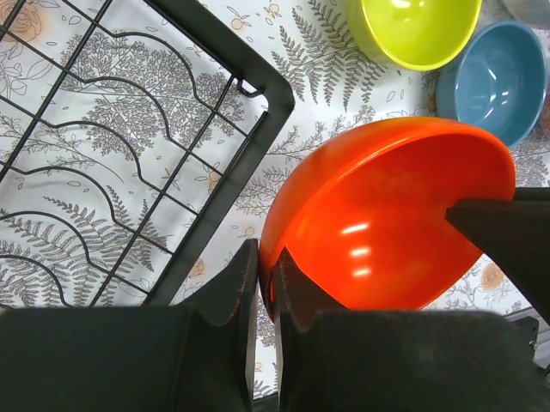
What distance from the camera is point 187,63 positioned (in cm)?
25.4

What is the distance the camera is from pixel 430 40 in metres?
0.279

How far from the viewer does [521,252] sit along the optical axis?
140mm

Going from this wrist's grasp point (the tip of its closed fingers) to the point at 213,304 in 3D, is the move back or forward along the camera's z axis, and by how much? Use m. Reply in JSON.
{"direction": "back", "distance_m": 0.070}

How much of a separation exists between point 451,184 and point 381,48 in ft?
0.447

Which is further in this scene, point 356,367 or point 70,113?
point 70,113

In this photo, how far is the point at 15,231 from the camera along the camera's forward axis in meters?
0.240

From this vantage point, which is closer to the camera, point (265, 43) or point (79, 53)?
point (79, 53)

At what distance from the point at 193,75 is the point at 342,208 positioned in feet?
0.540

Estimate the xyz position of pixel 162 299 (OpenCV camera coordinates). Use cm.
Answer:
(-7.9, 6.8, 25.1)

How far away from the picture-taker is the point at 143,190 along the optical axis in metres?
0.263

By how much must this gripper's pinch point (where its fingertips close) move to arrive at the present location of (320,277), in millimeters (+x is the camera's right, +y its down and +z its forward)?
(28, 17, 23)

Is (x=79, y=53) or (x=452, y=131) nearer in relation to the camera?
(x=452, y=131)

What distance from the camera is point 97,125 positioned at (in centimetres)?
22.0

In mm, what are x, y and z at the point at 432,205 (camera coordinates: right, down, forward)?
(81, -2, 166)

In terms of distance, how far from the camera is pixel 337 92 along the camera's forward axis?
0.300 metres

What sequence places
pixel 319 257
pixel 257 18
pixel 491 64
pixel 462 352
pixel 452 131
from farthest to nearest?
pixel 491 64
pixel 257 18
pixel 319 257
pixel 452 131
pixel 462 352

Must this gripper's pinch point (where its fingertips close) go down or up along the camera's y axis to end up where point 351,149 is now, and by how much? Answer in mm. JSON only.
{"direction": "up", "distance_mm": 37}

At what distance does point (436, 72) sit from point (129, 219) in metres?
0.317

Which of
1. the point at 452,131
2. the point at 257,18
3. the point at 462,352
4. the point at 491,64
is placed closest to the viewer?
the point at 462,352

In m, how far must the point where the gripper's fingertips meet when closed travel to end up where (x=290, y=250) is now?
0.014

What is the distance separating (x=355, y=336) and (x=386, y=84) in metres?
0.325

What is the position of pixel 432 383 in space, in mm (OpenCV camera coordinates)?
(15, 15, 30)

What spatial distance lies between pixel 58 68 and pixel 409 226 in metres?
0.248

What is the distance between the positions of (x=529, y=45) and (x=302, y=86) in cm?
22.0

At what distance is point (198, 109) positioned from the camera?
264 mm

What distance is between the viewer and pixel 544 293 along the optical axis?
138 millimetres
